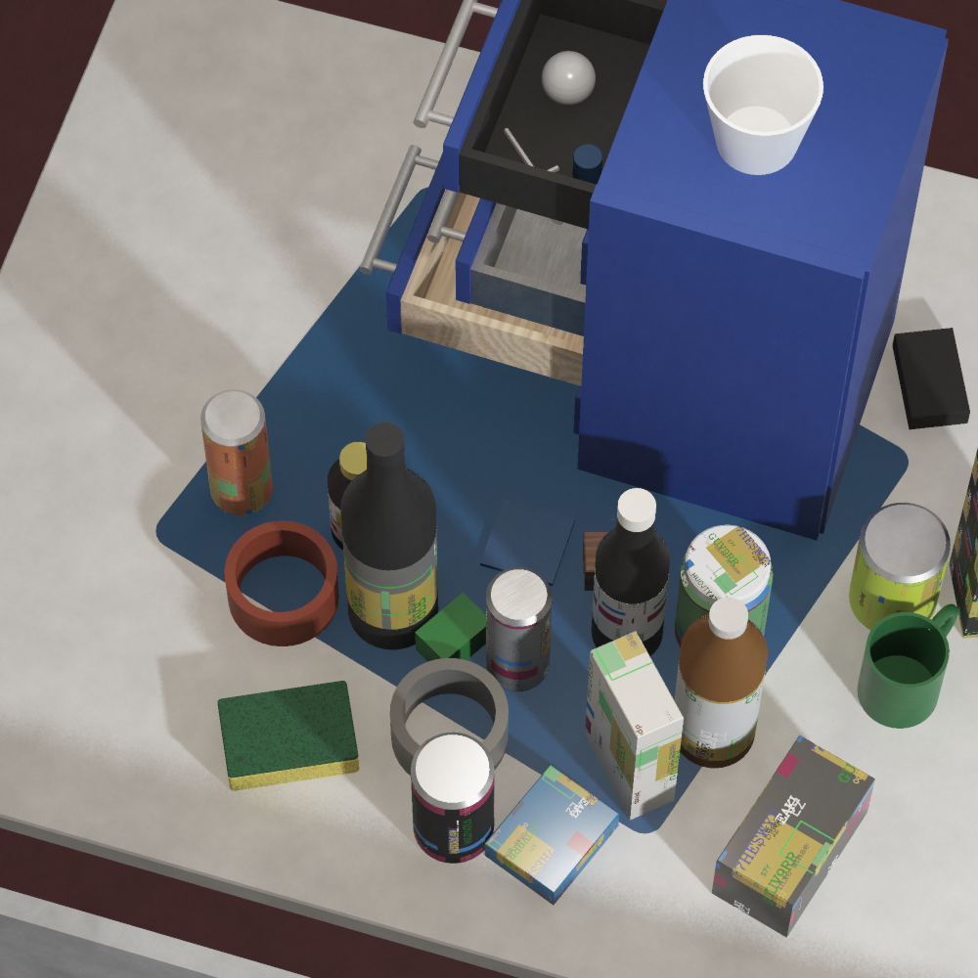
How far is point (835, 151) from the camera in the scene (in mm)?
2864

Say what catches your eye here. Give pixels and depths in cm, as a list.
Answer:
- can [899,563]: 306.4 cm
- bottle [389,545]: 298.0 cm

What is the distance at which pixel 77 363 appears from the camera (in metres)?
3.276

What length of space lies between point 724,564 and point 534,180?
366mm

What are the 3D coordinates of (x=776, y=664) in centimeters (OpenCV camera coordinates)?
(23.9, 14.6, 314.4)

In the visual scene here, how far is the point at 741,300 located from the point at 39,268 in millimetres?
728

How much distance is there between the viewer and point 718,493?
3.181 meters

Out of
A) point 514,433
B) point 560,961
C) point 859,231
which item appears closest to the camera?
point 859,231

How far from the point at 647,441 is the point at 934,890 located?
17.30 inches

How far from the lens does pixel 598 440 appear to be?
3.170m

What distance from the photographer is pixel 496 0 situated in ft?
14.882

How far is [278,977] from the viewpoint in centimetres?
278.2

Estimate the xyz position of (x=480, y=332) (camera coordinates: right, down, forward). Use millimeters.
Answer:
(-7, -130, 3128)

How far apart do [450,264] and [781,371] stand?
366mm

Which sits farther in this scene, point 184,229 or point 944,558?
point 184,229

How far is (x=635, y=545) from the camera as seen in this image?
9.777ft

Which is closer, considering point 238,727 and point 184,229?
point 238,727

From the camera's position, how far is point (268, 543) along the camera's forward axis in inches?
124.54
